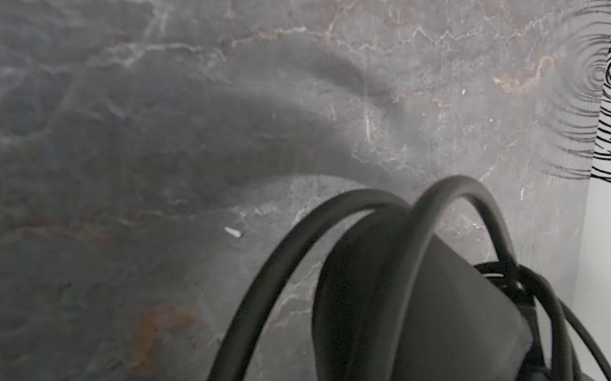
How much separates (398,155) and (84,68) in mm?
118

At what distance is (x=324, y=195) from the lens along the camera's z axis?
0.14 metres

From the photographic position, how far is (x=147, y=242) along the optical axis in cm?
10.0

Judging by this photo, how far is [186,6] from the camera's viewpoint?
0.324 ft

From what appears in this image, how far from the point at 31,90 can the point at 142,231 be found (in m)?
0.03

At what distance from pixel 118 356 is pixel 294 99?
0.07m

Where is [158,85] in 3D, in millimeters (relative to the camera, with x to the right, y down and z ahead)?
(-30, -20, 97)

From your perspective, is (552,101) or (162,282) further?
(552,101)

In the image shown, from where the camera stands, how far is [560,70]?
0.37 metres

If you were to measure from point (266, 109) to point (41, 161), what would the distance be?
53mm

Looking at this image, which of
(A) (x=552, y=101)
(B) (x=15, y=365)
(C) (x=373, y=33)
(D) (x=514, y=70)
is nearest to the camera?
(B) (x=15, y=365)

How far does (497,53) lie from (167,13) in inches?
8.26

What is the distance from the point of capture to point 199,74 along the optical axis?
104 mm

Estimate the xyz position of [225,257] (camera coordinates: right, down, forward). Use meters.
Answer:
(-0.019, 0.015, 0.116)

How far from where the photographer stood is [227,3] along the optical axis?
0.11 metres

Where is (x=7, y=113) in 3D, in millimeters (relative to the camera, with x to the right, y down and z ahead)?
(-47, -12, 78)

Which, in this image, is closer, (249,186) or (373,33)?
(249,186)

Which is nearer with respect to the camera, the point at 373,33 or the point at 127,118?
the point at 127,118

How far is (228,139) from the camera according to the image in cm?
11.2

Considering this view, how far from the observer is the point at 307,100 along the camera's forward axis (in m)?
0.13

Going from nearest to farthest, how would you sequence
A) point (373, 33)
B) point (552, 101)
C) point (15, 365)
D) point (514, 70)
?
point (15, 365) → point (373, 33) → point (514, 70) → point (552, 101)

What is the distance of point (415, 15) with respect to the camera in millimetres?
172
